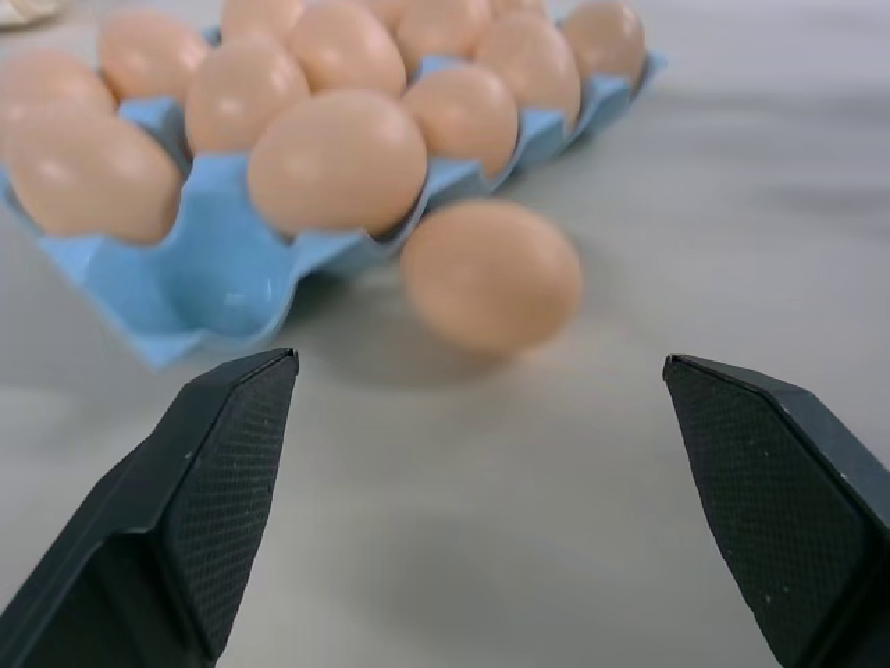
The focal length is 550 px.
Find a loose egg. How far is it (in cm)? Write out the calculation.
Location: (491, 274)
Edge pixels: (421, 224), (561, 328)
Apparent size = sqrt((561 - 421)**2 + (328 - 224)**2) = 174 px
Physical size ~ 4.7 cm
Depth = focal length * physical size / apparent size = 550 * 4.7 / 174 = 14.9 cm
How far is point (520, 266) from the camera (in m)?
0.138
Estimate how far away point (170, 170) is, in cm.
15.7
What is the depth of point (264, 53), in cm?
17.2
